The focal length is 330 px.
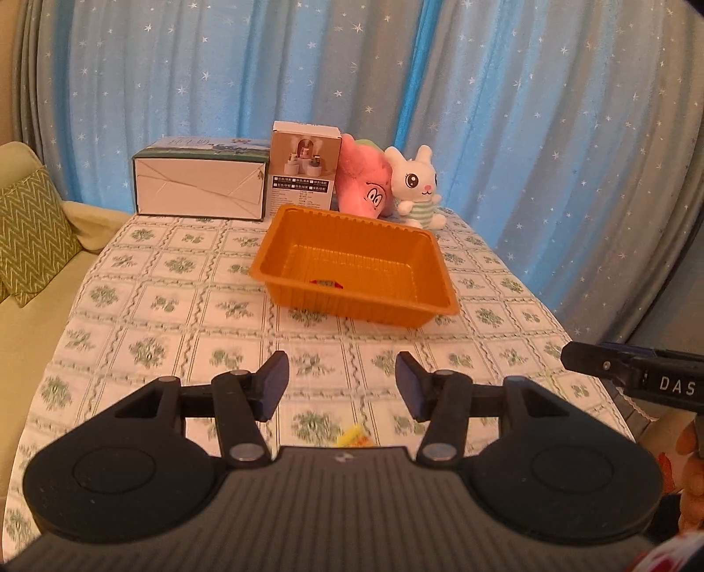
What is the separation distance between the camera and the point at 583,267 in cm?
102.5

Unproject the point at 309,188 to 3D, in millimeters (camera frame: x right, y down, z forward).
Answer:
(-67, -180, 637)

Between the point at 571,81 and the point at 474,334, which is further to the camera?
the point at 571,81

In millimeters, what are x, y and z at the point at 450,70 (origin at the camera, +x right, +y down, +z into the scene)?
(270, -523, 676)

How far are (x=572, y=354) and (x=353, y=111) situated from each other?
2.586 ft

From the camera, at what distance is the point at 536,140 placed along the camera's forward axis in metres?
0.797

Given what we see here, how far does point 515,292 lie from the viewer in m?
0.587

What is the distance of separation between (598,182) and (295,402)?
113.2cm

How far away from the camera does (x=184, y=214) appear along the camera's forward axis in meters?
0.596

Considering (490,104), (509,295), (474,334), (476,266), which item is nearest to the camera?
(474,334)

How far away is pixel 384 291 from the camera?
518 mm

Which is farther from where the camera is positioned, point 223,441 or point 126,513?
point 223,441

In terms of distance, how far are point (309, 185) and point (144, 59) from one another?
2.480 ft

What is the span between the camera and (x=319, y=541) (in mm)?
38

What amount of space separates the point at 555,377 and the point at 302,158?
0.590 m

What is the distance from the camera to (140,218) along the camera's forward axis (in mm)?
568

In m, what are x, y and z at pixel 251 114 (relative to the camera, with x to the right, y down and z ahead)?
(-0.276, -0.488, 0.864)

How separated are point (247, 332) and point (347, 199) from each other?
1.227ft

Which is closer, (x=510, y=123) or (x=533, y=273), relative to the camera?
(x=510, y=123)

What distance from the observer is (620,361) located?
5.15 inches

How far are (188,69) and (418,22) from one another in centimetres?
64.8

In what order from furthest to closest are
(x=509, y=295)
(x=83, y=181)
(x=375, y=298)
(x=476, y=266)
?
(x=83, y=181), (x=476, y=266), (x=509, y=295), (x=375, y=298)

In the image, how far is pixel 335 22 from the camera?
0.676 metres
